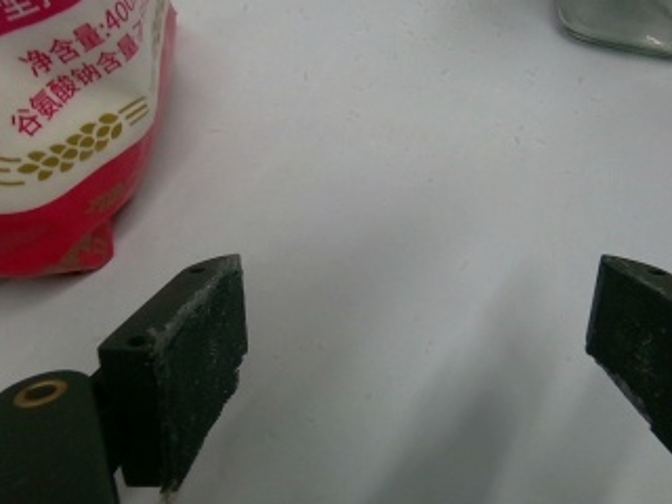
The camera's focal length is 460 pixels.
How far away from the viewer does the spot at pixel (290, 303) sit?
13 cm
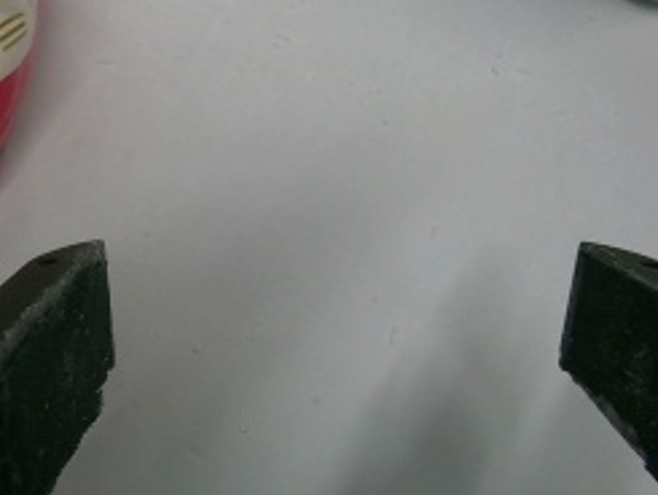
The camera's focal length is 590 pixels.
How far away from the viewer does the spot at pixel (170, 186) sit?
14 cm
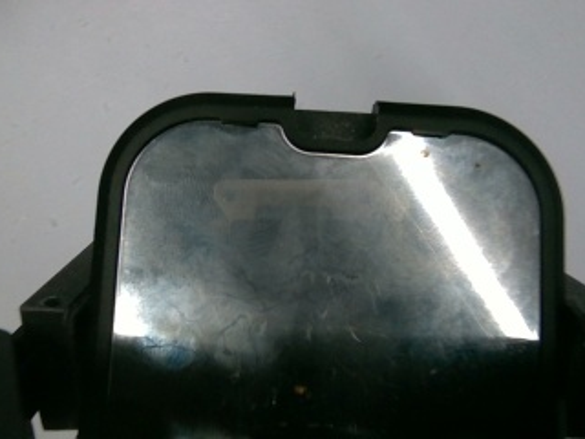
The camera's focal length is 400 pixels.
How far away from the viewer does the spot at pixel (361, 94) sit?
20 cm
